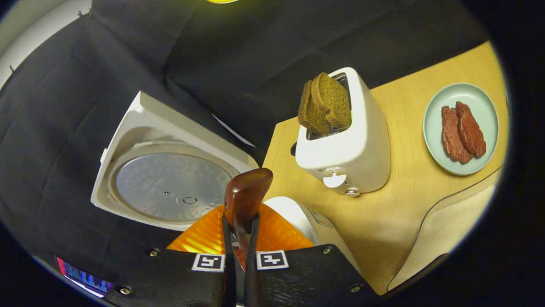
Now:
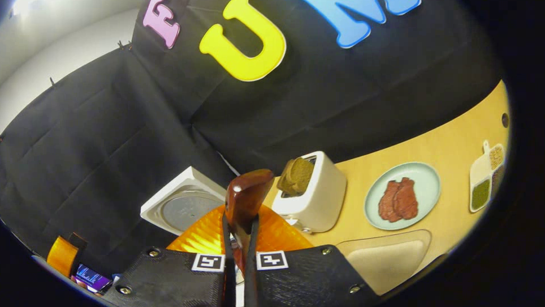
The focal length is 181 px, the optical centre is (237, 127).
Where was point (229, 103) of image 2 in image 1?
[208, 37]
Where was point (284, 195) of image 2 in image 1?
[310, 135]
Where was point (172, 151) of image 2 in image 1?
hidden
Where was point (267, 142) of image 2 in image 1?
[263, 80]
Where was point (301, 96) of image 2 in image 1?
[302, 11]
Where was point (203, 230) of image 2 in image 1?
on the gripper
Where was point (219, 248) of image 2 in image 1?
on the gripper
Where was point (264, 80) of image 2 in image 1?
out of view
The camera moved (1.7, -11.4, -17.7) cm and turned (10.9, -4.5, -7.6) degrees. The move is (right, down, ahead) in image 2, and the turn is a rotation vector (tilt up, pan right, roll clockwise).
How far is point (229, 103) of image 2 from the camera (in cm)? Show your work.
Same point in image 1: (208, 37)
Lens distortion: too large to triangulate
Estimated depth ~ 71.7 cm
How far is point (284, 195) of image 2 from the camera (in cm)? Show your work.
Same point in image 1: (310, 135)
Lens distortion: too large to triangulate
Estimated depth ~ 44.5 cm
